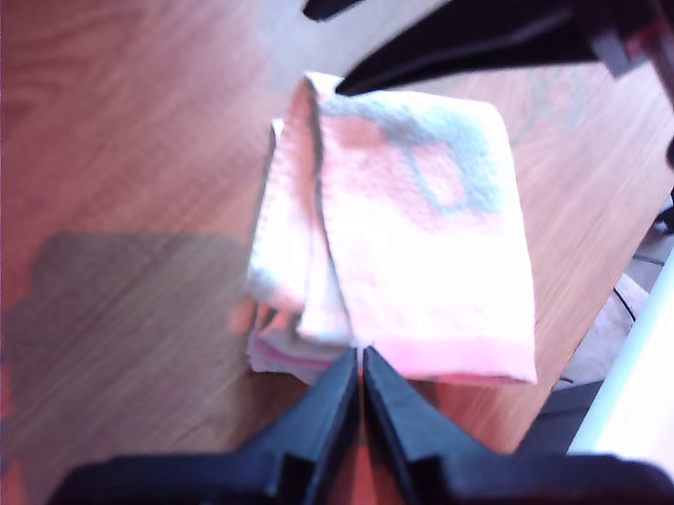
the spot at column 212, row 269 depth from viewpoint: 0.213 m
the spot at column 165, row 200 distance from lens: 0.218 m
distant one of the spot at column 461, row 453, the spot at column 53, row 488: The spot at column 53, row 488
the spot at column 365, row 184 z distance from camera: 0.183 m
